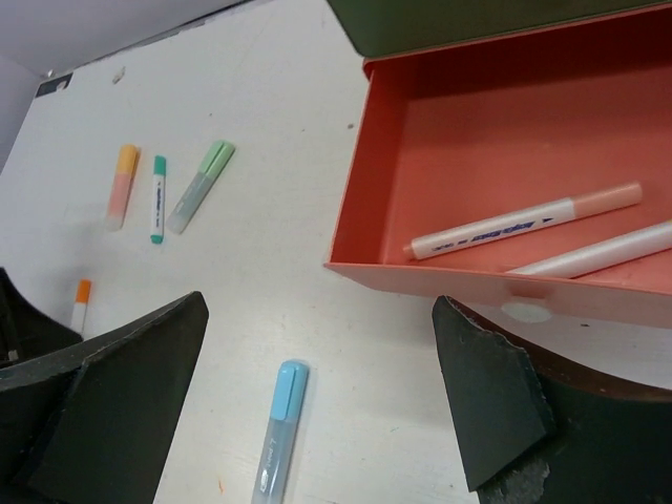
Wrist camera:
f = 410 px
the green highlighter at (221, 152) fingertip range: 0.36 meters
